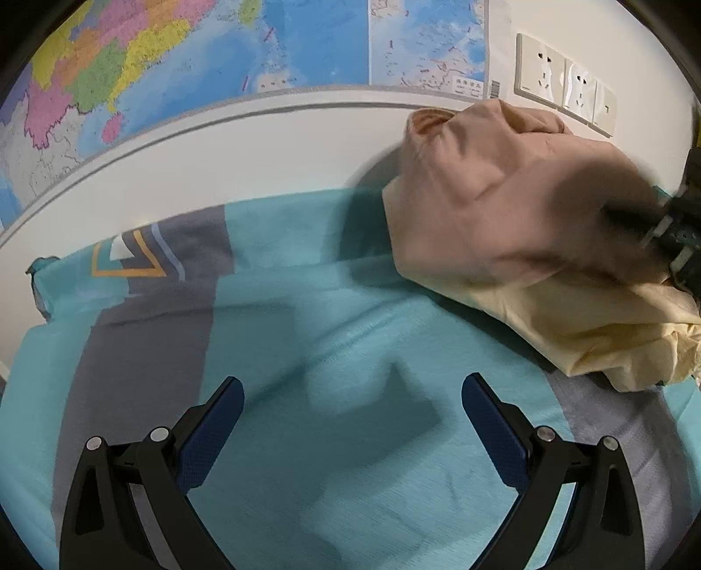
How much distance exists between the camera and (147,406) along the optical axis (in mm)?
159

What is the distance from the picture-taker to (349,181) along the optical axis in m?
0.263

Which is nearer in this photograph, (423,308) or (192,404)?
(192,404)

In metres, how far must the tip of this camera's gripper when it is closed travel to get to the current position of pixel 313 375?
0.063

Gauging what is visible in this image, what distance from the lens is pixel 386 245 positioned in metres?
0.292

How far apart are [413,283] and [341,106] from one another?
18.0 centimetres

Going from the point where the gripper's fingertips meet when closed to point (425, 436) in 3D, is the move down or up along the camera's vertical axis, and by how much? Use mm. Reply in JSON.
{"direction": "down", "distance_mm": 53}

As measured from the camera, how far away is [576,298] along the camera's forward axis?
129 mm

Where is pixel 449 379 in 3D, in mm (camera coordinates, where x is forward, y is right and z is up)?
(180, 72, -58)

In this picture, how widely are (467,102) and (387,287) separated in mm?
215

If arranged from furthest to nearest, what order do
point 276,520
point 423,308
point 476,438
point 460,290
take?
1. point 423,308
2. point 460,290
3. point 476,438
4. point 276,520

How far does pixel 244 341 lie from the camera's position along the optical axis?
204mm

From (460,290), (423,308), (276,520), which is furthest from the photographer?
(423,308)

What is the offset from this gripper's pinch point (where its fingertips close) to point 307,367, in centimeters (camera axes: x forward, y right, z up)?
(5.9, -3.0, -1.4)

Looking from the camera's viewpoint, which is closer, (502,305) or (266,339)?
(502,305)

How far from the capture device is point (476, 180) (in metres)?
0.156

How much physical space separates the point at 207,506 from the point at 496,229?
0.827 ft

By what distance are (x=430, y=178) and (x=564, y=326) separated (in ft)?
0.457

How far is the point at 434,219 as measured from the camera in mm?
171

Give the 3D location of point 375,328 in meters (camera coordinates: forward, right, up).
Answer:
(0.211, 0.020, -0.023)

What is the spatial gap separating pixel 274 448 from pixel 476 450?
0.132 meters

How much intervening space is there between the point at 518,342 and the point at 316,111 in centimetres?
27.2

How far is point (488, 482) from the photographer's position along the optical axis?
0.127 m

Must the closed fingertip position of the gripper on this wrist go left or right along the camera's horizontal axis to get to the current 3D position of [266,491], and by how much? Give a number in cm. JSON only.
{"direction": "left", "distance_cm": 5.1}

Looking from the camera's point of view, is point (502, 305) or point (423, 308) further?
point (423, 308)

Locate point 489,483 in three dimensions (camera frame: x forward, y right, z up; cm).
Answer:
(12.7, 8.9, -11.8)

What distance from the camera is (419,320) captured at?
0.704 ft
